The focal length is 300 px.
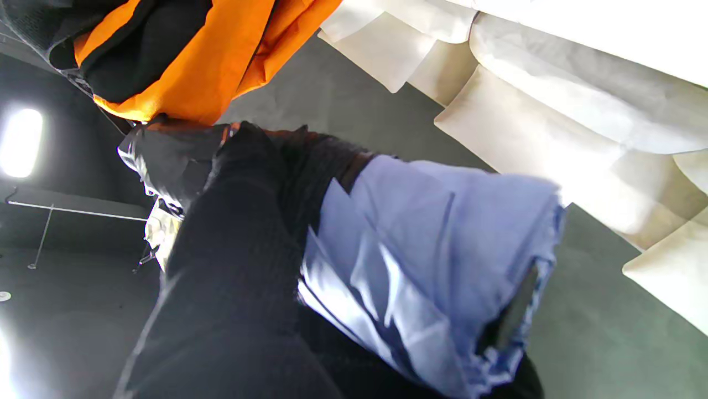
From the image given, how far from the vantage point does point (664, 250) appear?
1.430 ft

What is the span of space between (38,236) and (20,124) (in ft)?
3.686

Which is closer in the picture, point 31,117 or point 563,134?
point 563,134

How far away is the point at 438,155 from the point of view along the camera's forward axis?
64.4 centimetres

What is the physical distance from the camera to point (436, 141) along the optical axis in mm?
653

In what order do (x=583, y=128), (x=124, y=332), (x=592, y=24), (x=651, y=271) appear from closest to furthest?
(x=592, y=24)
(x=651, y=271)
(x=583, y=128)
(x=124, y=332)

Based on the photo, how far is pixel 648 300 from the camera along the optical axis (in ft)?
1.463

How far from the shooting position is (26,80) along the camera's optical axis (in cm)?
369.5

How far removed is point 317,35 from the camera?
2.799 feet

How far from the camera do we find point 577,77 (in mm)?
508

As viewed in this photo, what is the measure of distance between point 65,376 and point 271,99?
2623 millimetres

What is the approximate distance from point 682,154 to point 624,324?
26.4 cm

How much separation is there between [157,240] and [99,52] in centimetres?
126.9

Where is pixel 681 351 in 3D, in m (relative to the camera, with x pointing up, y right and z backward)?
(-0.197, 0.475, -0.418)

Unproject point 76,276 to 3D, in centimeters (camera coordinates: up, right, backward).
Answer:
(-57.2, -241.2, -265.1)

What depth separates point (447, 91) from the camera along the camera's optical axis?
2.166 feet

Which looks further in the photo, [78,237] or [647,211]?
[78,237]

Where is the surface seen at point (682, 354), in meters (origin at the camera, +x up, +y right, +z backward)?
(-0.202, 0.476, -0.417)

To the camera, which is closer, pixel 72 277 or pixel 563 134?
pixel 563 134

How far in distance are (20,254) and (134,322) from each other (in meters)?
1.086

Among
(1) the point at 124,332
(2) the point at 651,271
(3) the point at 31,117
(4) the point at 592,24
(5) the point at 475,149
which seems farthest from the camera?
(3) the point at 31,117

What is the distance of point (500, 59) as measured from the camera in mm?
588

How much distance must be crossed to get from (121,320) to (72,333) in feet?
1.106
